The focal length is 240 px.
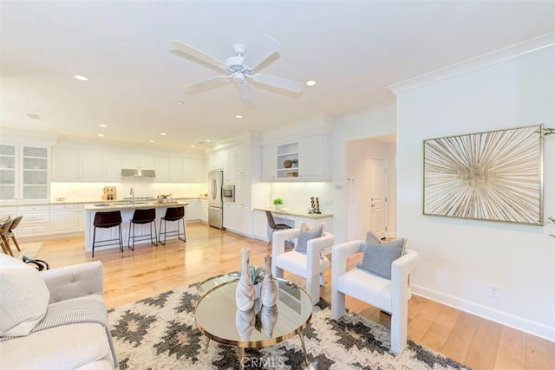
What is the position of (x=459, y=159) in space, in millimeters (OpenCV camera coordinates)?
(2039, -292, 2699)

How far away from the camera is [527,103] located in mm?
2297

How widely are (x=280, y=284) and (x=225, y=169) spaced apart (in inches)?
205

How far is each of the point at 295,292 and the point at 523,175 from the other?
244 centimetres

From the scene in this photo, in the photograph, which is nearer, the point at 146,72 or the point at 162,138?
the point at 146,72

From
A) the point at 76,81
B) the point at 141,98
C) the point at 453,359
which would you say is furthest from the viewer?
the point at 141,98

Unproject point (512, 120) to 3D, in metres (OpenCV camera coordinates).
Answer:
(2.33, -0.63, 2.38)

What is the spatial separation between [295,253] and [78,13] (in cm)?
313

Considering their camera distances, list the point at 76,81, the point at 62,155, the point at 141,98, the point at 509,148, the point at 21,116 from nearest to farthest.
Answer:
the point at 509,148
the point at 76,81
the point at 141,98
the point at 21,116
the point at 62,155

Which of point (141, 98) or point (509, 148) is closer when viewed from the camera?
point (509, 148)

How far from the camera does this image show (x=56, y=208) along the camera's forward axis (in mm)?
6148

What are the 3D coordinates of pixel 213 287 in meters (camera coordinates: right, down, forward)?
(-0.61, 0.98, 2.30)

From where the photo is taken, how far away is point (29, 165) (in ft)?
19.5

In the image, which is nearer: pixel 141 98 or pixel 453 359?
pixel 453 359

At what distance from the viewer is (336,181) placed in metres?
4.82

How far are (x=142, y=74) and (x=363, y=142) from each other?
4157 millimetres

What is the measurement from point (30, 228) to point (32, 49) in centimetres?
552

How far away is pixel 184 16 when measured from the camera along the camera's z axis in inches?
73.9

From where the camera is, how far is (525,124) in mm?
2305

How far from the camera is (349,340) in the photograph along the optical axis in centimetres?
215

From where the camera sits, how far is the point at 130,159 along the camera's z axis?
24.8ft

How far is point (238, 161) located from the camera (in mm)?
6555

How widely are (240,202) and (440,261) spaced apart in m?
4.67
